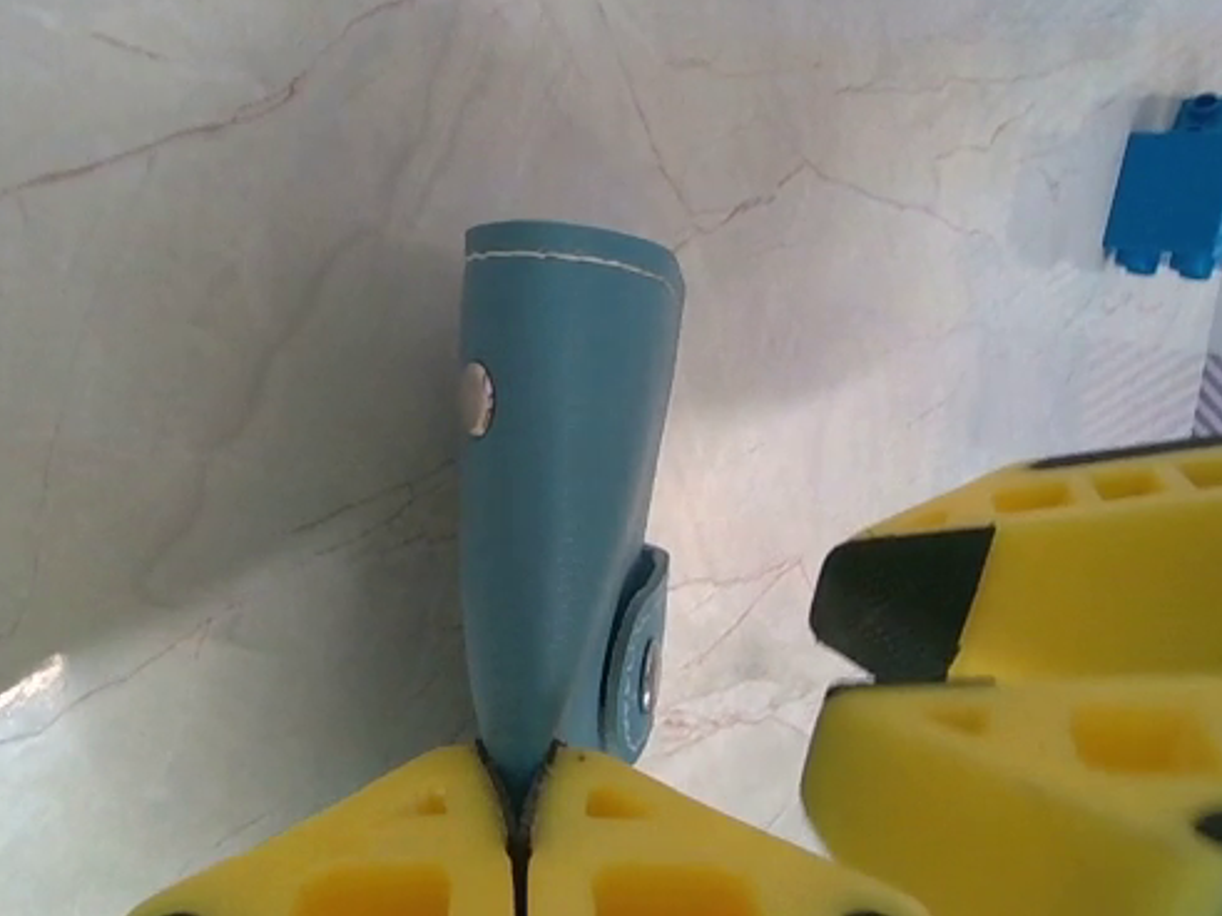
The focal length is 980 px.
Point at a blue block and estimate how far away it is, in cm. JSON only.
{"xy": [1183, 190], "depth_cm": 31.3}
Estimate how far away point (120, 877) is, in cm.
11.3
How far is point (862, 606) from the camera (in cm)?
13.6
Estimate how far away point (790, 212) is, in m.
0.184
